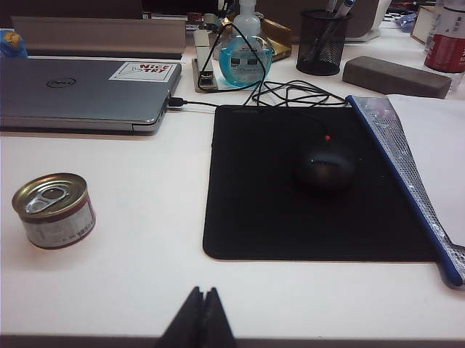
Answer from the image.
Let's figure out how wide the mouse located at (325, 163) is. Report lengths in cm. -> around 5.9 cm
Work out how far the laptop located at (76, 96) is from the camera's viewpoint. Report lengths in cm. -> around 45.9 cm
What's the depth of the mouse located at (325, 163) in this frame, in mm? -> around 325 mm
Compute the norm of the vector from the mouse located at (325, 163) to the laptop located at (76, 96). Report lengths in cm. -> around 35.0 cm
